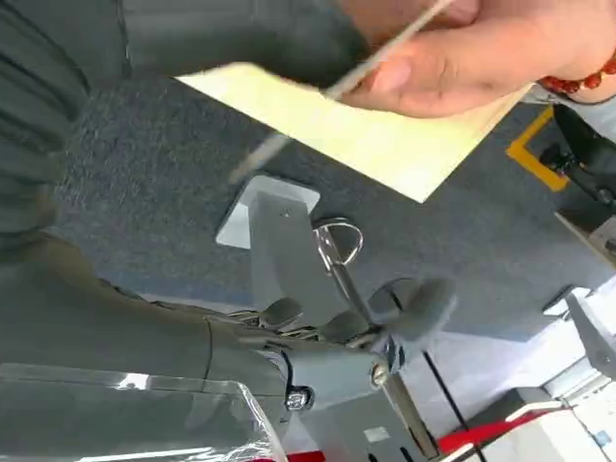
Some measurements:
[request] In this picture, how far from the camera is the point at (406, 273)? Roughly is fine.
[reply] Depth: 221 centimetres.
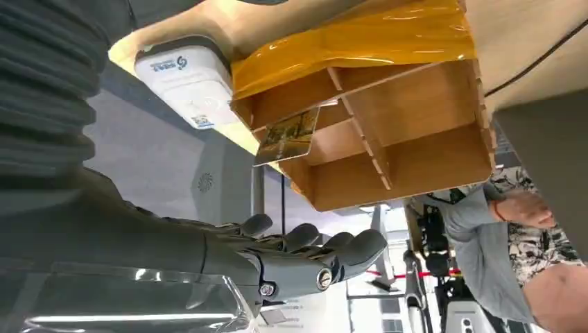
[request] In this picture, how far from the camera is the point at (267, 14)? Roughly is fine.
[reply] Depth: 27 centimetres.
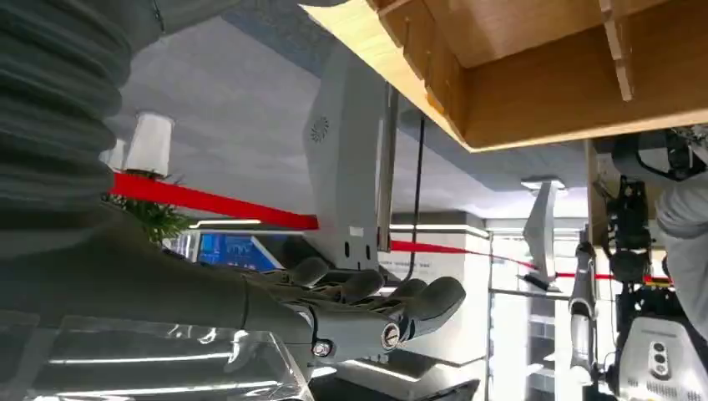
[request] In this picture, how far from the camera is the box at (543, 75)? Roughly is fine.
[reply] Depth: 22 centimetres.
